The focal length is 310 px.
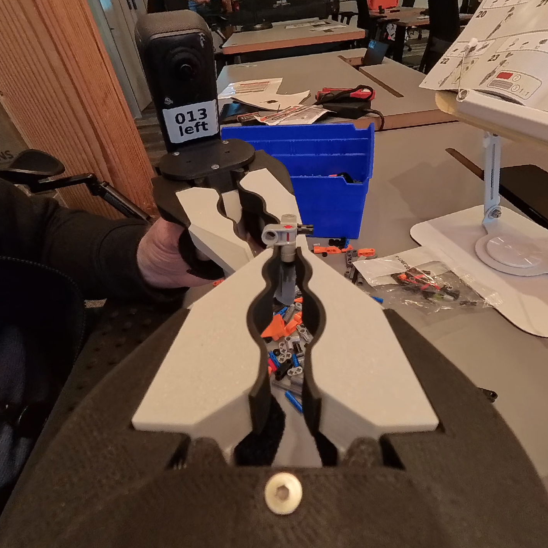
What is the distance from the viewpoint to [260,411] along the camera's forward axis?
0.073 m

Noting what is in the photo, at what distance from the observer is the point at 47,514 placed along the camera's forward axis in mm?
51

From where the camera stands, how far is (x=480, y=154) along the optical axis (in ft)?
2.037

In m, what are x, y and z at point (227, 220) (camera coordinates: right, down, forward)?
(-0.027, -0.031, 0.186)

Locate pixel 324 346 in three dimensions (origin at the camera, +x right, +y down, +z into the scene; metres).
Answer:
(0.014, 0.019, 0.081)

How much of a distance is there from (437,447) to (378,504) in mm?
19

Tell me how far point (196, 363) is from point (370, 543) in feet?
0.164

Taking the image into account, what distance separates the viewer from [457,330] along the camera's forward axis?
31.9cm

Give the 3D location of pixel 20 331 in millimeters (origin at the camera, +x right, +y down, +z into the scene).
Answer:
(-270, 63, 344)

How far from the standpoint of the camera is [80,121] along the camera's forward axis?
65.8 cm

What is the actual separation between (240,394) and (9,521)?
0.282 m

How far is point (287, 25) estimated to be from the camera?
2324 millimetres

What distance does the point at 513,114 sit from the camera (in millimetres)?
283

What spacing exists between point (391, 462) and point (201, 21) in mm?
244

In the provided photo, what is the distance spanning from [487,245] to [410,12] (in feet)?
17.195

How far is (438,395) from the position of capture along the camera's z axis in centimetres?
6.8

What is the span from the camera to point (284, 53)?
1.764 meters
